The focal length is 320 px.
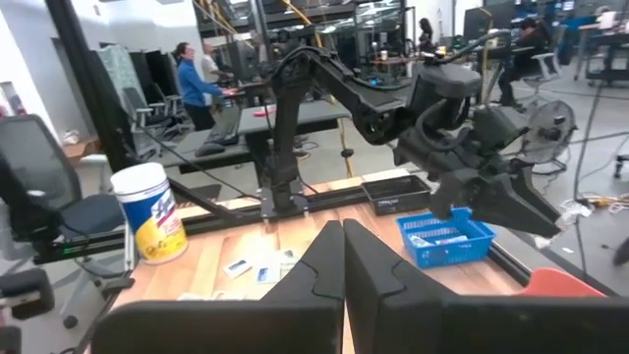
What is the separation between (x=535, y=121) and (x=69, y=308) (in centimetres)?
363.3

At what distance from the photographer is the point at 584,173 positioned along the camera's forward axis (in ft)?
8.518

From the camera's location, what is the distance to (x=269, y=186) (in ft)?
2.713

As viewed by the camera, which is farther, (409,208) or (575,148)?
(575,148)

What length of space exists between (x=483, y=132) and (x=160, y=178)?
616 millimetres

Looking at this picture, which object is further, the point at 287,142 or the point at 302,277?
the point at 287,142

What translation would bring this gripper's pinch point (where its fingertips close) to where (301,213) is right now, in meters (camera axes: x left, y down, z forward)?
(0.038, 0.073, 0.724)

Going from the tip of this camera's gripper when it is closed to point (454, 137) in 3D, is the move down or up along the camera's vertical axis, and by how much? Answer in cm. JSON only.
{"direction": "up", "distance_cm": 7.1}

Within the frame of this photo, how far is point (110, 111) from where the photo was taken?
70.0cm

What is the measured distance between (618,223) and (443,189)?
7.934ft

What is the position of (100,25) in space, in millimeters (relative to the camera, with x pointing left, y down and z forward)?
(3254, -2374, 4858)

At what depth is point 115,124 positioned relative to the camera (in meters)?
0.710

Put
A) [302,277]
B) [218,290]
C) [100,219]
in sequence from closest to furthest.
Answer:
[302,277] → [218,290] → [100,219]

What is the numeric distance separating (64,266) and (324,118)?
2.291 metres

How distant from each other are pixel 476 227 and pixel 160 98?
5751mm

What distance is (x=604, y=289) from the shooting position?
1502mm

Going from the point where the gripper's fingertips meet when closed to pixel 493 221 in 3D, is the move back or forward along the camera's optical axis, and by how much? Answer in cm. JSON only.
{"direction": "forward", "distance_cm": 23.4}

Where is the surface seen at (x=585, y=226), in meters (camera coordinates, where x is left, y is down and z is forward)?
(-1.714, 0.299, 1.971)

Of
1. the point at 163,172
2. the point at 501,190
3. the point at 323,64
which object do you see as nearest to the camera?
the point at 501,190

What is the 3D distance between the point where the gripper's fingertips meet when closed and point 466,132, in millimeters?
324

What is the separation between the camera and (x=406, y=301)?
0.057 meters

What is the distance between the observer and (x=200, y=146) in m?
1.394

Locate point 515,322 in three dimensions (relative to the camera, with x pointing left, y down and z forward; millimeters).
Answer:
(-23, 16, 35)

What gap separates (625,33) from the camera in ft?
14.204

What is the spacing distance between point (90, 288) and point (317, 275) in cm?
250.8

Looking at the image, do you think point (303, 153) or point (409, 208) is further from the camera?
point (303, 153)

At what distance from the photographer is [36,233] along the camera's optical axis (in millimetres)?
766
